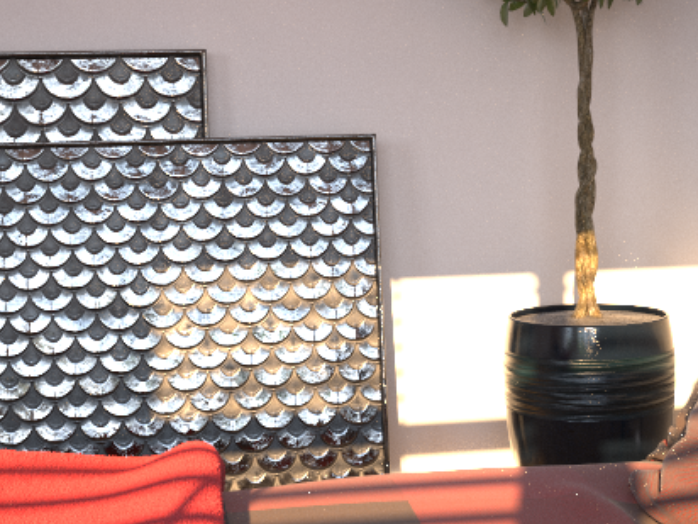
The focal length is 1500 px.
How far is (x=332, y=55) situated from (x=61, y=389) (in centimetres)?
112

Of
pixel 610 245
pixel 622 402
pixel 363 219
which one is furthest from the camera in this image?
pixel 610 245

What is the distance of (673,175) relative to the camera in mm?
4179

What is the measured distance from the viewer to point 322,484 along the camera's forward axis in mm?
2179

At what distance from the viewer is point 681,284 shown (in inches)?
166

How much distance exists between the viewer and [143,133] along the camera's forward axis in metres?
3.90

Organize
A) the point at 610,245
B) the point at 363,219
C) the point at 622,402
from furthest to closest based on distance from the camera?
the point at 610,245 → the point at 363,219 → the point at 622,402

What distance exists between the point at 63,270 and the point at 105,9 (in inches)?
27.5

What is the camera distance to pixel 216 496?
1.81 meters

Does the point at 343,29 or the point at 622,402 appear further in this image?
the point at 343,29

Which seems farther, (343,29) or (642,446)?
(343,29)

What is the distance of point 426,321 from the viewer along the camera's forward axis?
4.13 m

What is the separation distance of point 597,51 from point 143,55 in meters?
1.24

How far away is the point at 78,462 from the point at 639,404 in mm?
1783

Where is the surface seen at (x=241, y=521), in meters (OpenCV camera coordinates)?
(-0.14, 0.33, 1.96)

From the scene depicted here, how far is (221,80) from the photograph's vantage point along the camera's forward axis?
13.1ft

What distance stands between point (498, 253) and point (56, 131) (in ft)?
4.03

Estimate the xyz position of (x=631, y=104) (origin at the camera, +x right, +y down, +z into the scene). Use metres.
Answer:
(0.79, -0.44, 4.14)

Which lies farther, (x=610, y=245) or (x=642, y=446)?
(x=610, y=245)

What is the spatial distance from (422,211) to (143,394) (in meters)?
0.90

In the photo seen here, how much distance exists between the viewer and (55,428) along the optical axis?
12.4 feet

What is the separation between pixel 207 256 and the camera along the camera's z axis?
12.6 ft

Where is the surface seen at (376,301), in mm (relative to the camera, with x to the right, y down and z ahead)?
(74, 100, 3891)
